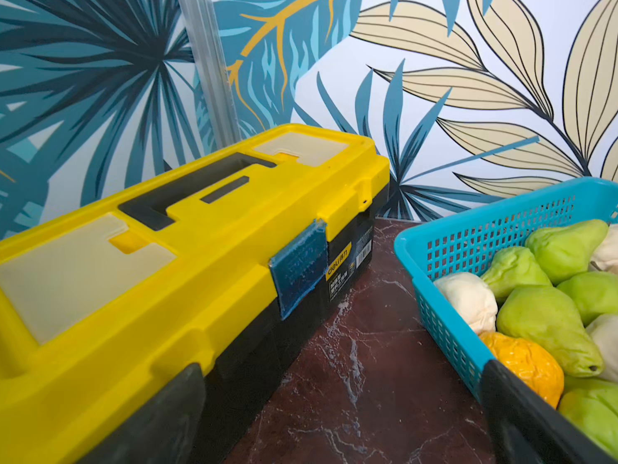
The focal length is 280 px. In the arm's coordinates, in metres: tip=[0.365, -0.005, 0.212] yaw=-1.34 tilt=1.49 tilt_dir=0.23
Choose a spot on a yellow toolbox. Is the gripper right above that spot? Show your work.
Yellow toolbox: at (138, 267)
Where the gripper would land: (341, 398)
Gap right in the image ≈ -0.123 m
Gap up in the image ≈ 0.074 m
Image right, in the arm's axes = (cos(yaw), sin(yaw)) = (cos(-1.34), sin(-1.34)) = (0.229, -0.973)
Image up, in the arm's axes = (-sin(yaw), cos(yaw)) = (0.973, 0.229)
Move = gap right × image right + gap up × image up = -0.123 × (0.229, -0.973) + 0.074 × (0.973, 0.229) = (0.044, 0.137) m
Goal = tip + move = (0.365, -0.005) + (0.044, 0.137) = (0.409, 0.132) m
Distance to move = √(0.044² + 0.137²) = 0.144 m
Lined up (within 0.02 m)? 0.144 ≥ 0.02, so no
